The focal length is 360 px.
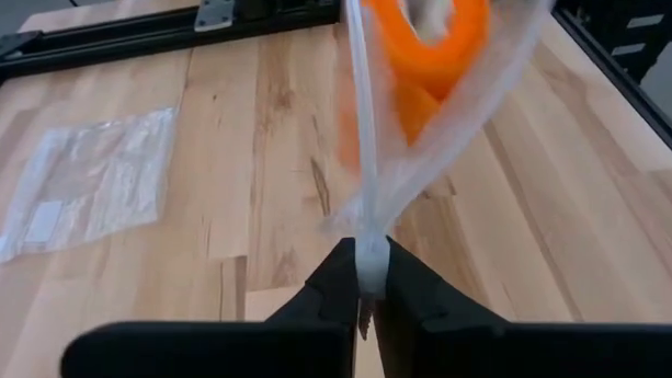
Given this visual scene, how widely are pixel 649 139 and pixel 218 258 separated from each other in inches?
14.94

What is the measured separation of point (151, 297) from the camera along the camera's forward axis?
27.3cm

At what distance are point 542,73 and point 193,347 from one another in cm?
42.7

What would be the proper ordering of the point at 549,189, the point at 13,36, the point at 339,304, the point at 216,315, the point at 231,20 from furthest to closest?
the point at 13,36
the point at 231,20
the point at 549,189
the point at 216,315
the point at 339,304

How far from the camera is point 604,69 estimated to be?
0.36 m

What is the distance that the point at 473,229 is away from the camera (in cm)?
27.6

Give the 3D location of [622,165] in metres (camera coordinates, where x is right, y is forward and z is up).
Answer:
(0.237, 0.293, 0.019)

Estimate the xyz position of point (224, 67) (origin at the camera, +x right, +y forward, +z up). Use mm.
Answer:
(-139, 438, 151)

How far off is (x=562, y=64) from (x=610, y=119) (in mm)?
86

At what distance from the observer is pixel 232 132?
37.0 centimetres

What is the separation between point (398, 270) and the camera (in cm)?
7.9

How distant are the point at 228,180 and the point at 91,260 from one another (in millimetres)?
133

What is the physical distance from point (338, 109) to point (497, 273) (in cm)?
21.8

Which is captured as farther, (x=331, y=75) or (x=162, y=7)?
(x=162, y=7)

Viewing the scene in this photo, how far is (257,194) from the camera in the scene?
320mm

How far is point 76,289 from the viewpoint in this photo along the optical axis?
0.28 m

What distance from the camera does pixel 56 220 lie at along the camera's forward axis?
12.90 inches

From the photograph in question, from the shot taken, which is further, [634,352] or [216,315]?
[216,315]

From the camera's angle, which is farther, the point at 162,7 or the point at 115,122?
the point at 162,7

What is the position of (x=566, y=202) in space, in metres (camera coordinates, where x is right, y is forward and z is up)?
(0.182, 0.280, -0.010)

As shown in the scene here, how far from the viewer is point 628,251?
0.25 m

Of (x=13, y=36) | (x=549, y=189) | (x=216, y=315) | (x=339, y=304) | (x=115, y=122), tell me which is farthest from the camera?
(x=13, y=36)

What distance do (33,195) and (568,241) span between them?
48.4 cm
